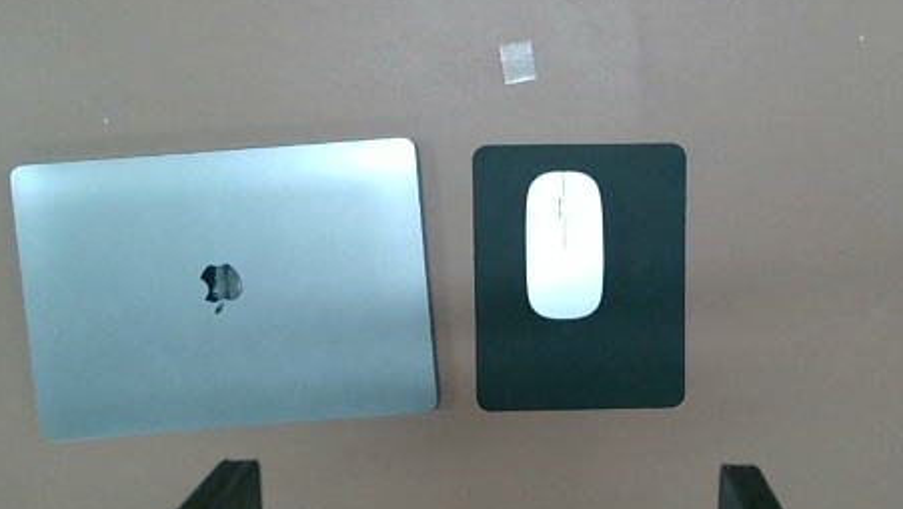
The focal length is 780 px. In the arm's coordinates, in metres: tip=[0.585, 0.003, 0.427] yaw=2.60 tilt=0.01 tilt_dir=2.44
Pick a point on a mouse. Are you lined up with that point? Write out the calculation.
Mouse: pixel (563, 199)
Going straight down, the gripper lands at: (520, 219)
Offset right in the image ≈ 0.033 m
Offset up in the image ≈ 0.015 m
Image right, in the arm's axes = (cos(yaw), sin(yaw)) = (cos(2.60), sin(2.60)) = (-0.857, 0.516)
Image up, in the arm's axes = (-sin(yaw), cos(yaw)) = (-0.516, -0.857)
Move = offset right × image right + offset up × image up = 0.033 × (-0.857, 0.516) + 0.015 × (-0.516, -0.857) = (-0.036, 0.004) m
Target = tip + move = (0.585, 0.003) + (-0.036, 0.004) = (0.549, 0.007) m
Length of the move = √((-0.036)² + 0.004²) = 0.036 m
Lined up (within 0.02 m)? 0.036 ≥ 0.02, so no
